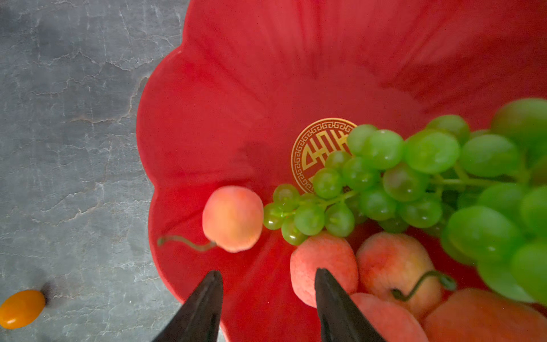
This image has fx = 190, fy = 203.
If I'm looking through this camera, how far away is the loose peach seen at (233,219)? -> 12.2 centimetres
If I'm looking through this camera, how far away is the fruit bowl seen at (236,88)? -> 14.7 centimetres
If I'm looking through this camera, how far away is the surface at (183,70)? -> 12.8 centimetres
If I'm looking through this camera, how far away is the surface at (469,235)? -> 7.2 centimetres
If I'm looking through this camera, how far away is the surface at (377,163)? -> 10.0 centimetres
If I'm looking through this camera, how far away is the surface at (294,92)? -> 15.2 centimetres
